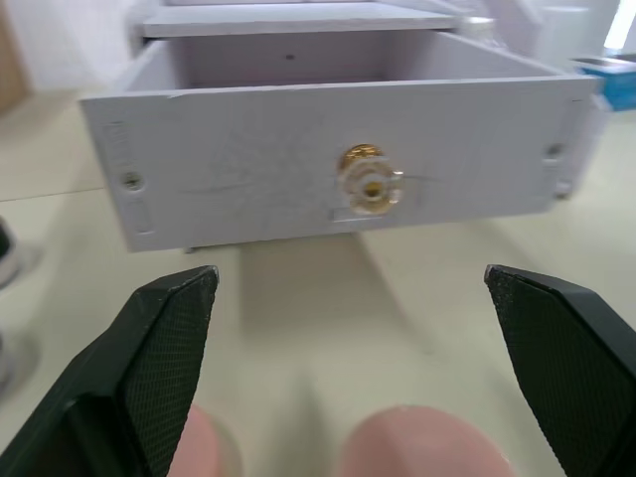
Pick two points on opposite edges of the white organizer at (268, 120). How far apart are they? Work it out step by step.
Physical span ≈ 16.1 cm
Edges: (91, 132), (591, 99)
Apparent span = √((591 − 91)² + (132 − 99)²) = 501 px
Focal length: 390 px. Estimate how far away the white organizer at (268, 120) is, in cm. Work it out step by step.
Depth = focal length × physical span ÷ apparent span = 390 × 16.1 ÷ 501 = 12.5 cm
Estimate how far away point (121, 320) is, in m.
0.066
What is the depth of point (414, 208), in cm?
14.4
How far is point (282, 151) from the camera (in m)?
0.123
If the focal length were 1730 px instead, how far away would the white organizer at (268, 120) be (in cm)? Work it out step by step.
Depth = focal length × physical span ÷ apparent span = 1730 × 16.1 ÷ 501 = 55.6 cm
